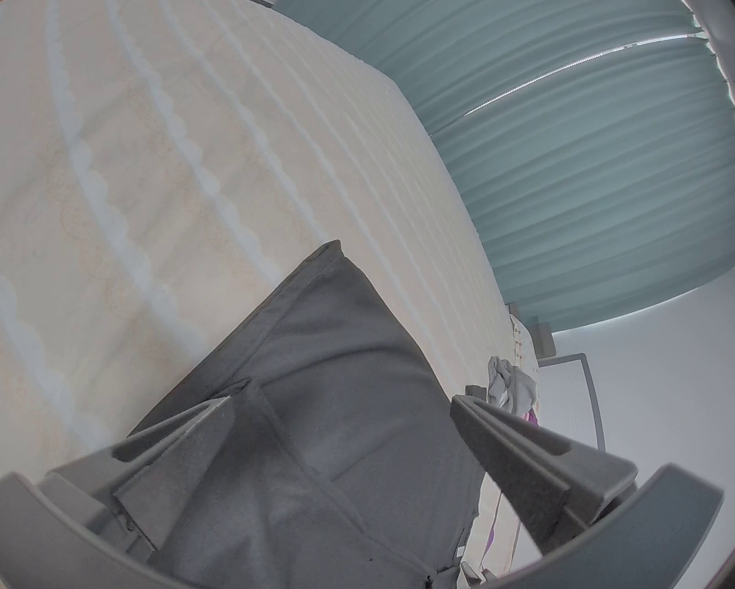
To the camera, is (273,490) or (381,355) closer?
(273,490)

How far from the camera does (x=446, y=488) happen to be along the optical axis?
302 mm

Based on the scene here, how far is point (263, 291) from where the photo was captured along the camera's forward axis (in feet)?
0.55

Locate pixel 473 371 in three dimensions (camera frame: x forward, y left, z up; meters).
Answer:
(0.517, -0.245, -0.176)

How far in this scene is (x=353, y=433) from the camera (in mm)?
192

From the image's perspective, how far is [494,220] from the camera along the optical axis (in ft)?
4.73

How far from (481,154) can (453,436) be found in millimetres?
1516

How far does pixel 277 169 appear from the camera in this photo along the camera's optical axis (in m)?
0.20

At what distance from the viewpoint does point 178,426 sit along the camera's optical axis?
0.192 feet

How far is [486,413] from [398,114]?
92.1cm

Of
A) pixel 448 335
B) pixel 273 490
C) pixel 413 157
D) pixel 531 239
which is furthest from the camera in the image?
pixel 531 239

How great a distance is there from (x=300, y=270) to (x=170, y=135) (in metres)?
0.15

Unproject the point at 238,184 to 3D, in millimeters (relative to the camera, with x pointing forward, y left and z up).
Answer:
(167, 105, 90)

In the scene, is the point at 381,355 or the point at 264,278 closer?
the point at 264,278

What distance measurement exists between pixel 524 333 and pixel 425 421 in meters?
1.38

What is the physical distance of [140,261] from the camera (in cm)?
10.1

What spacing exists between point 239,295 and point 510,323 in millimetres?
1617

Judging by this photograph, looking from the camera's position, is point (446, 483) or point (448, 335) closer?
point (446, 483)

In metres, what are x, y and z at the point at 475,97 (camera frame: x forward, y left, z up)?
(1.076, -0.659, 1.135)

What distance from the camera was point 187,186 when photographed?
0.13m

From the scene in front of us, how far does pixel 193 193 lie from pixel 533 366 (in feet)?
5.35

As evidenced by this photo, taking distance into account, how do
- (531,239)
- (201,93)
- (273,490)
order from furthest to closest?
(531,239), (201,93), (273,490)

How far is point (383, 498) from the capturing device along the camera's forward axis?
0.20 metres
